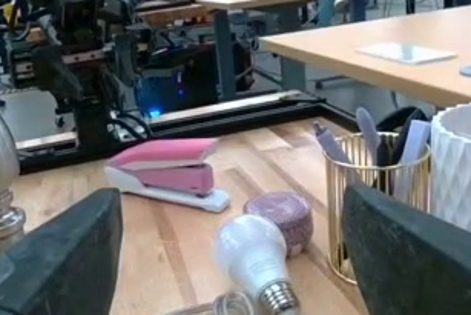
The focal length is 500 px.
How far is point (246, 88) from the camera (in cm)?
361.6
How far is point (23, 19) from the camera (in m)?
0.618
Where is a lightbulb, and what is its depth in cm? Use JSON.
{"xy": [250, 248], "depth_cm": 38.1}
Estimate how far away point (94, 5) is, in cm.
60.9
